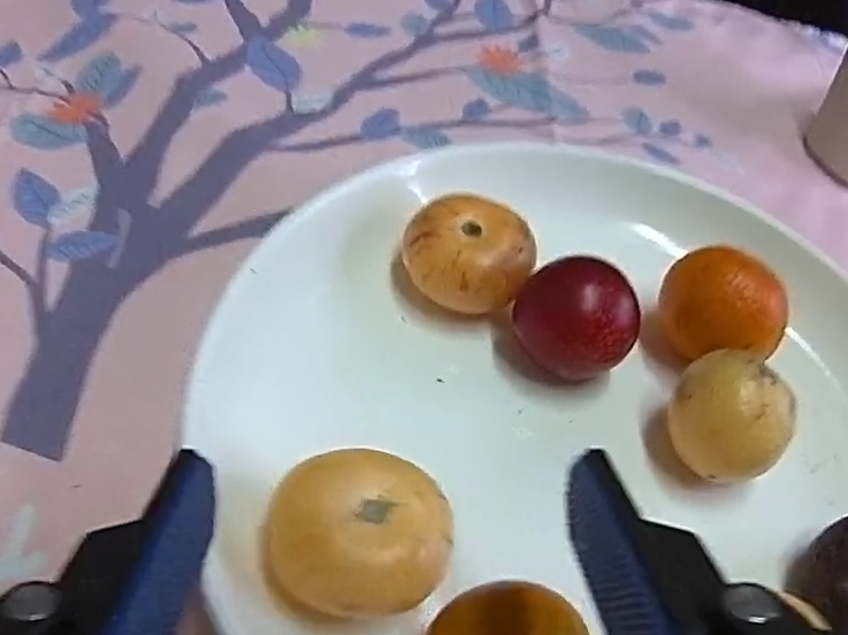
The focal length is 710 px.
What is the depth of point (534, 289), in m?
0.213
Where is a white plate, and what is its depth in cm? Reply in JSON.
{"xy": [354, 384], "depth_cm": 21.3}
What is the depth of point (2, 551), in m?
0.165
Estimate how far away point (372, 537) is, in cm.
14.7
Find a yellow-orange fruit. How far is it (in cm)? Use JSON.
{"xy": [360, 534], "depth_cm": 14.7}
